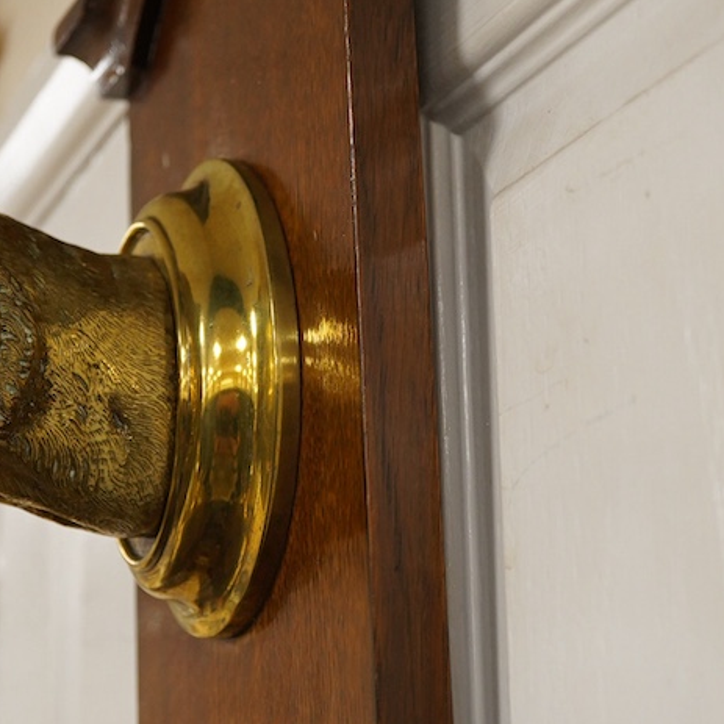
[INFO] the polished brass disc depth from viewpoint: 80 cm
[INFO] the spot at column 601, row 530 depth from viewpoint: 70 cm
[INFO] sensor-to-wooden wall batten distance: 76 cm
[INFO] distance from the spot at column 601, row 530 to the polished brass disc at column 224, row 399: 16 cm
